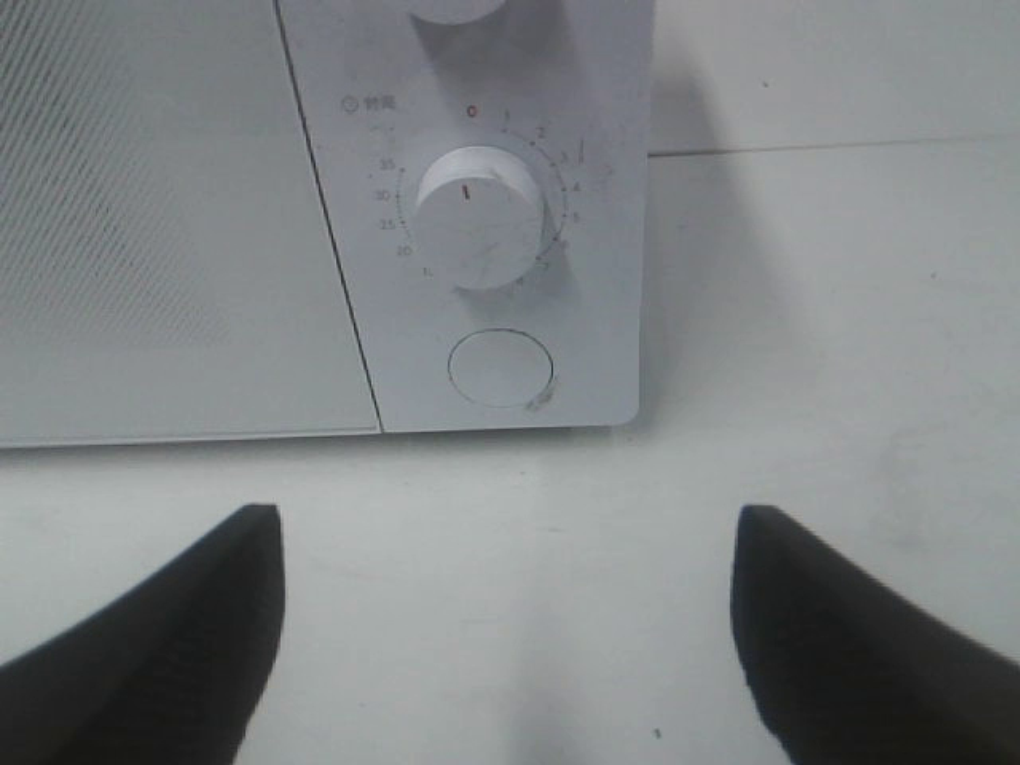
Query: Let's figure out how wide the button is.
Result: 0.04 metres
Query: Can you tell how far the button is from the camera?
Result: 0.27 metres
